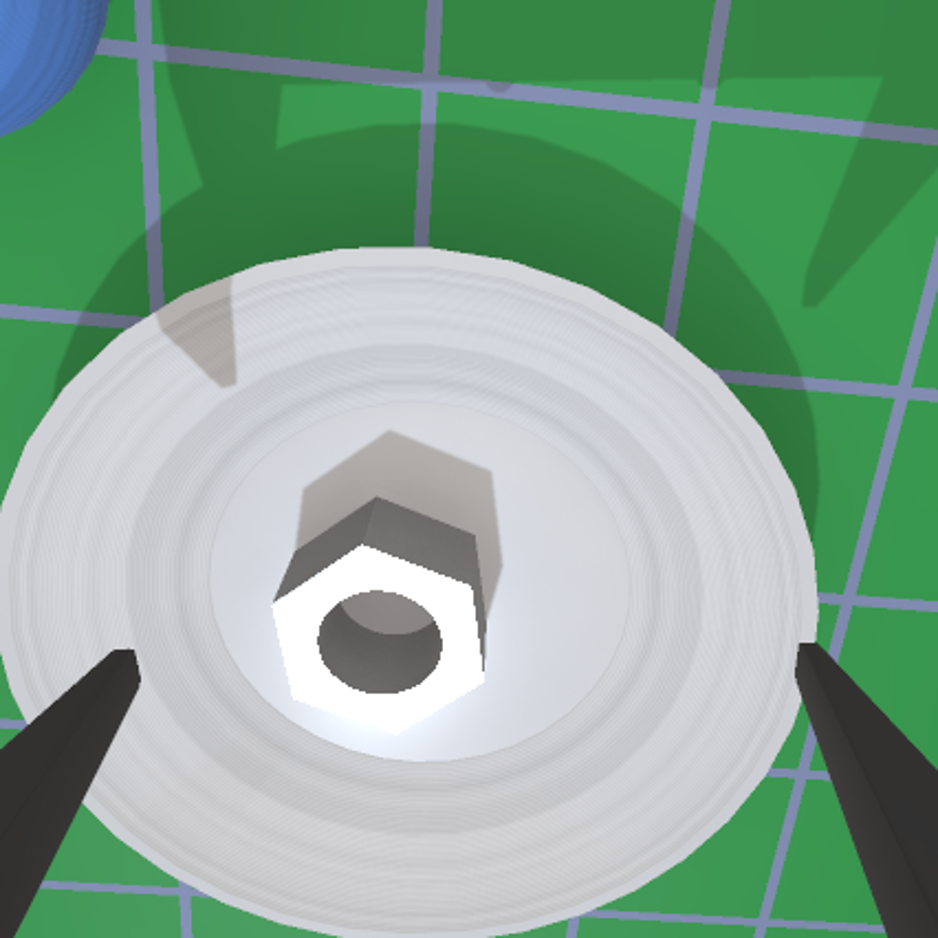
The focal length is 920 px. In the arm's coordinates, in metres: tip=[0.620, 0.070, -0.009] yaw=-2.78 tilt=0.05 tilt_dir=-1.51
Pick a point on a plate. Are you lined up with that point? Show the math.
Plate: at (485, 439)
Going straight down, the gripper lands at: (479, 502)
Gap right in the image ≈ 0.002 m
Gap up in the image ≈ 0.013 m
Image right, in the arm's axes = (cos(yaw), sin(yaw)) = (cos(-2.78), sin(-2.78)) = (-0.935, -0.354)
Image up, in the arm's axes = (-sin(yaw), cos(yaw)) = (0.354, -0.935)
Move = gap right × image right + gap up × image up = 0.002 × (-0.935, -0.354) + 0.013 × (0.354, -0.935) = (0.003, -0.013) m
Target = tip + move = (0.620, 0.070) + (0.003, -0.013) = (0.623, 0.057) m
Distance to move = √(0.003² + (-0.013)²) = 0.013 m
Lined up (within 0.02 m)? 0.013 < 0.02, so yes
